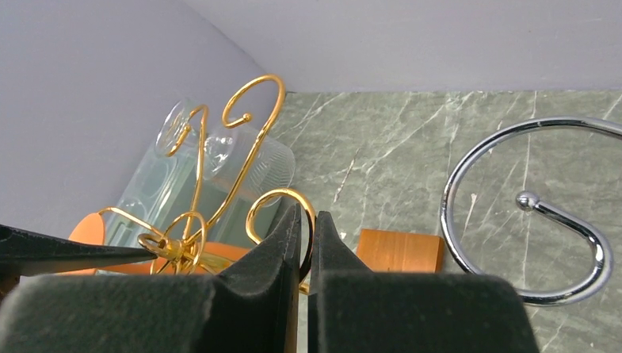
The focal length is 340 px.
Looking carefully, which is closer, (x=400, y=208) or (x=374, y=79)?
(x=400, y=208)

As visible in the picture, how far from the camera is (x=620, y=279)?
12.49 inches

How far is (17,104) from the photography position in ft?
1.79

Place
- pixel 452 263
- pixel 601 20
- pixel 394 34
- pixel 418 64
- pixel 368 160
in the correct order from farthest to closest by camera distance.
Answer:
1. pixel 368 160
2. pixel 418 64
3. pixel 394 34
4. pixel 452 263
5. pixel 601 20

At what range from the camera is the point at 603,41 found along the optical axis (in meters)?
0.34

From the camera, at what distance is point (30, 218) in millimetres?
584

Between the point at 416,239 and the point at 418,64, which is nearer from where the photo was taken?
the point at 416,239

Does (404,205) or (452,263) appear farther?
(404,205)

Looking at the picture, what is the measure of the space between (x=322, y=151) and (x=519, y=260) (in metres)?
0.38

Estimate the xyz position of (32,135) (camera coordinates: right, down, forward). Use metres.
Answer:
(-0.447, -0.066, 0.564)

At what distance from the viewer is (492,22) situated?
38.8 centimetres

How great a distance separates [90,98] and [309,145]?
0.40 metres

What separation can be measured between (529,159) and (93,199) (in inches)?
27.93

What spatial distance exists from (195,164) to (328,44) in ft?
0.98

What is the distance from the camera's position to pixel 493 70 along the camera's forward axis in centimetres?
45.4

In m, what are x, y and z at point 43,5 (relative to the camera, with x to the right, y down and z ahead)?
(-0.414, -0.266, 0.542)

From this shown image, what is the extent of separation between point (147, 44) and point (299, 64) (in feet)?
0.94

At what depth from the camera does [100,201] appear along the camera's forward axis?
648mm

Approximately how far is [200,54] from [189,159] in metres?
0.28

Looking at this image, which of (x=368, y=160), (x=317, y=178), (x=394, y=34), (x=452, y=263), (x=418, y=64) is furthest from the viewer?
(x=317, y=178)

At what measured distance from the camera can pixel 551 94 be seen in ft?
1.41

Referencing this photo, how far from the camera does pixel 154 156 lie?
63.3 cm

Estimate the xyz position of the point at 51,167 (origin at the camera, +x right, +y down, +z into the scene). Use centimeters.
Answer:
(-43.5, -1.5, 58.8)
